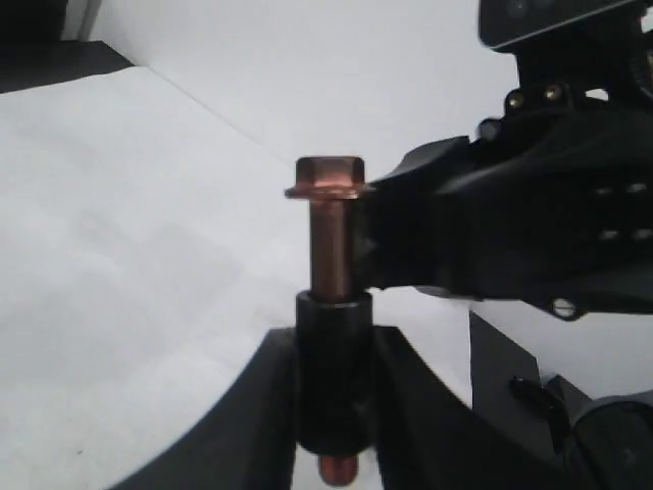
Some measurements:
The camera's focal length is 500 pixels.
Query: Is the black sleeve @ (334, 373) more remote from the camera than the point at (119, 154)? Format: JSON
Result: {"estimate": false}
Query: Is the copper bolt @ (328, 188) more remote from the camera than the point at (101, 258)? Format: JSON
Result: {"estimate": false}
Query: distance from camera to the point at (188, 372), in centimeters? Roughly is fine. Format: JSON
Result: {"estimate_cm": 39}
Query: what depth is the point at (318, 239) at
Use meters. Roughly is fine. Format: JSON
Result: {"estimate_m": 0.11}
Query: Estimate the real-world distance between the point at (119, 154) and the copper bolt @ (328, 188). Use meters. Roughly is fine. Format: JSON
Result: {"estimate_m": 0.49}
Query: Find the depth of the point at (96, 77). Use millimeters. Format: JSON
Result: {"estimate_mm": 630}
